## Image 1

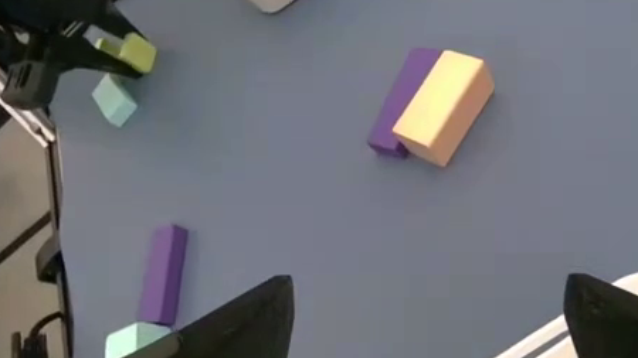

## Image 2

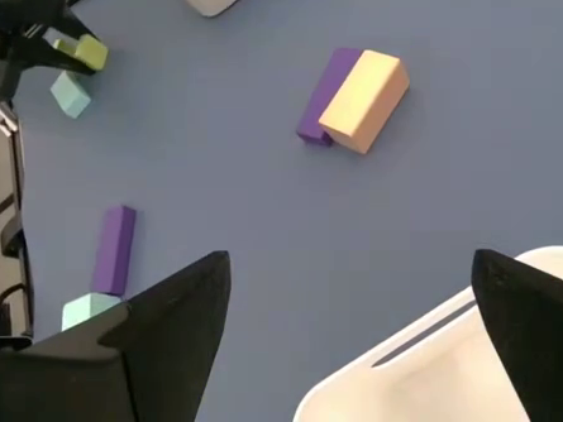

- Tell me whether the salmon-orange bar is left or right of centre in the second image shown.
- right
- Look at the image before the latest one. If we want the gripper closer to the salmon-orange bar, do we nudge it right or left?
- right
